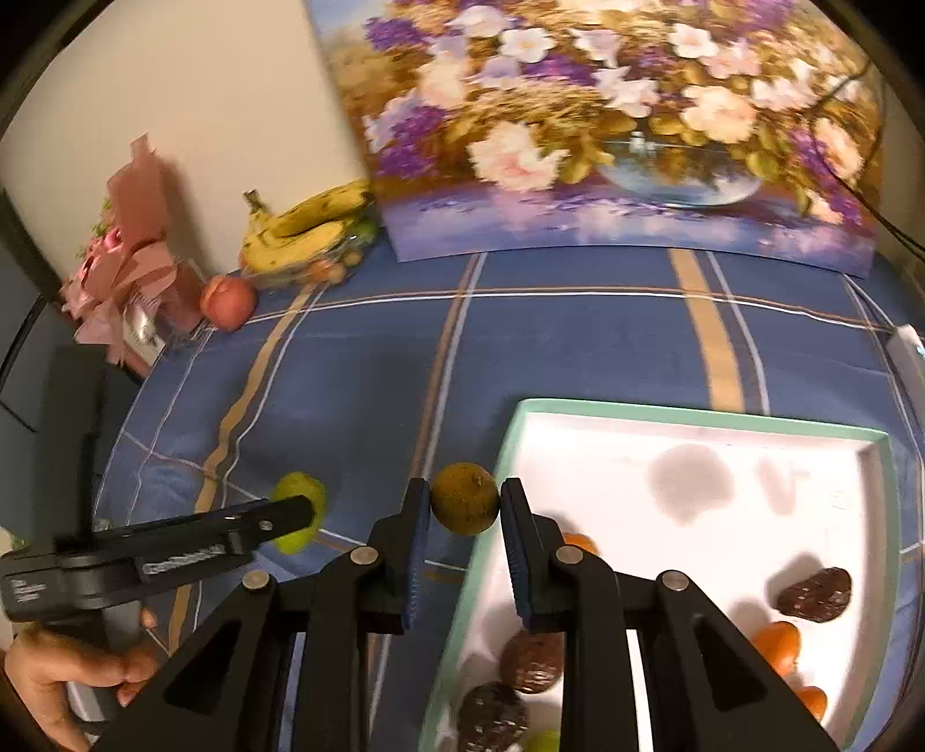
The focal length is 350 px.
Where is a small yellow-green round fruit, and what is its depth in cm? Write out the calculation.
Location: (463, 491)
Opposite edges: (463, 462), (466, 534)
Span in pixels = √((466 − 463)² + (534 − 462)²) = 72 px
Actual span ≈ 2.7 cm
Distance = focal length × actual span ÷ span in pixels = 350 × 2.7 ÷ 72 = 13.1 cm
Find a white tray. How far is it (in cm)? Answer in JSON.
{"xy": [740, 502], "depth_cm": 15.5}
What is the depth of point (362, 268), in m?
0.39
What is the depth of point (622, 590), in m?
0.07
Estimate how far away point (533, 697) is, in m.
0.14
